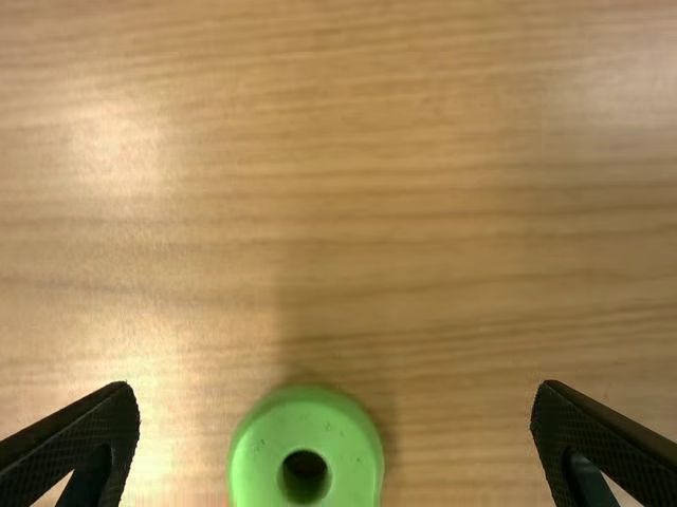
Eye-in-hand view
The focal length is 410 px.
- Quick one: depth of the surface at (637, 371)? Answer in centimetres. Answer in JSON.
- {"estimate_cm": 15.4}
- Let me know the depth of the surface at (18, 245). Answer in centimetres. Answer in JSON.
- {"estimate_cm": 15.9}
- Looking at this photo, what's the depth of the surface at (297, 85)? Answer in centimetres. Answer in JSON.
- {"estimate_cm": 16.3}
- Let me check the distance from the surface at (87, 107) to the surface at (112, 287). Answer in centimetres. Answer in JSON.
- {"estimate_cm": 7.4}
- What's the depth of the surface at (87, 107) in this frame? Answer in centimetres. Answer in JSON.
- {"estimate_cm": 16.3}
- Depth reading at the surface at (112, 287)? Answer in centimetres. Answer in JSON.
- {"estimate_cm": 15.7}
- What's the range from the camera to the surface at (156, 59)? Answer in centimetres. Answer in JSON.
- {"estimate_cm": 16.5}
- So how far away from us is the surface at (125, 329) in this picture? Answer in centimetres. Answer in JSON.
- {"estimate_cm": 15.6}
